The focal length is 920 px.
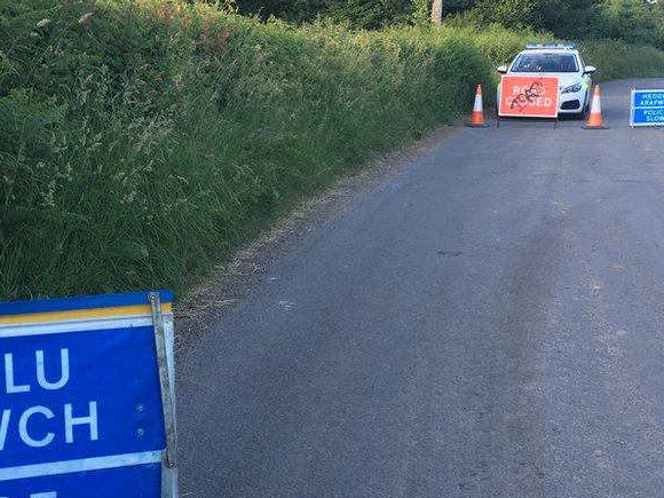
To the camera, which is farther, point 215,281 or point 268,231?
point 268,231

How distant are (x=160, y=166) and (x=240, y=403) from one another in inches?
116

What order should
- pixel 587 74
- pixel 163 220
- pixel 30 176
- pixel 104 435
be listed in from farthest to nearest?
pixel 587 74 → pixel 163 220 → pixel 30 176 → pixel 104 435

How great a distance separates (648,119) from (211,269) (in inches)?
604

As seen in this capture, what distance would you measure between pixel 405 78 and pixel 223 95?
8.65 meters

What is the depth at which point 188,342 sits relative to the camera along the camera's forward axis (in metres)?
6.10

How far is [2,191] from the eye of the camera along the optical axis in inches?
216

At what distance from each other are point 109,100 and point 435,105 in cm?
1413

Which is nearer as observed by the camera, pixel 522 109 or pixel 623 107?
pixel 522 109

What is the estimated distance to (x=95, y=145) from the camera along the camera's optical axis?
6310mm

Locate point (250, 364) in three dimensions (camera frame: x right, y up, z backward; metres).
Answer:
(-0.51, -0.72, -5.72)

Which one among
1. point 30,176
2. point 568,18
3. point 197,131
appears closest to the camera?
point 30,176

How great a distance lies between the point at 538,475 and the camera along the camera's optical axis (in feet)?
14.2

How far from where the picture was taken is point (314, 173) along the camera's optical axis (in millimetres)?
11770

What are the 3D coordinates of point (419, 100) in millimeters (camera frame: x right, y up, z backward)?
(1794, 3061, -19067)

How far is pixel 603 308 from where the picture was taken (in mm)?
6863

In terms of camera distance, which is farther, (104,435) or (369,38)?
(369,38)

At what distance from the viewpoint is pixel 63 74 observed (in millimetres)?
6976

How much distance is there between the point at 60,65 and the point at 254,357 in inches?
107

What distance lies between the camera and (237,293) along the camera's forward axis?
24.0 ft

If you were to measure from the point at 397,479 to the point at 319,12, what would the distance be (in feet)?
103

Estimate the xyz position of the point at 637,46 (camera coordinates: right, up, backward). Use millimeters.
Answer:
(17655, 11749, -54365)

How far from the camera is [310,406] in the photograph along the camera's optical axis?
5.09 metres
